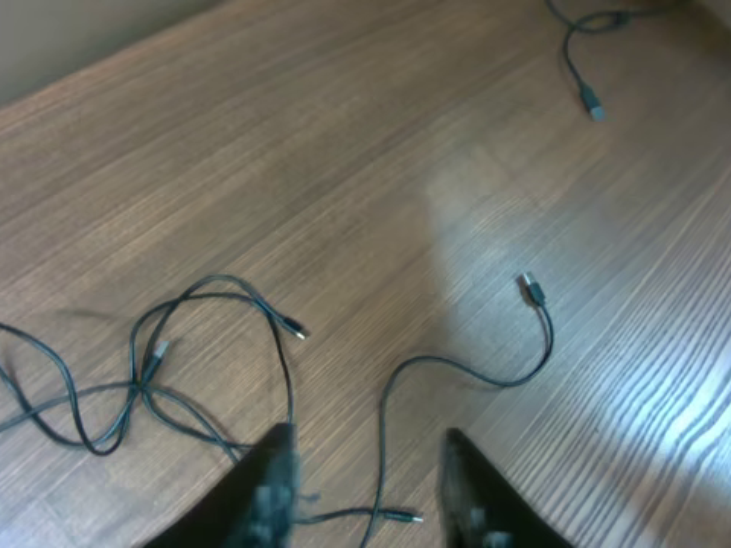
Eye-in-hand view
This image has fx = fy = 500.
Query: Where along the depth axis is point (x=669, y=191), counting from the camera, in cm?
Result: 55.5 cm
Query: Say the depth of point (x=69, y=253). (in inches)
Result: 15.3 in
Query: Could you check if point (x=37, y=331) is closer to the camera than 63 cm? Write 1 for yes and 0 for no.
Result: 1
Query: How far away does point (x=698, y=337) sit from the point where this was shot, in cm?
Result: 49.1 cm
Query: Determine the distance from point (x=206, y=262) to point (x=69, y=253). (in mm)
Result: 103 mm
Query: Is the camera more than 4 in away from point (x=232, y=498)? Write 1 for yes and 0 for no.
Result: 0
